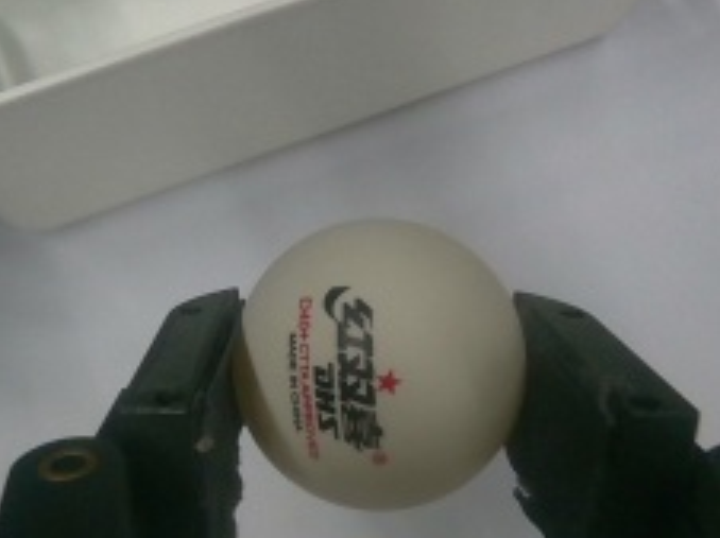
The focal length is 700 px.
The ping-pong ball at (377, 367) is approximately 3.8 centimetres in width.
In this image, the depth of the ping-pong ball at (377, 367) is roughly 8.1 centimetres.
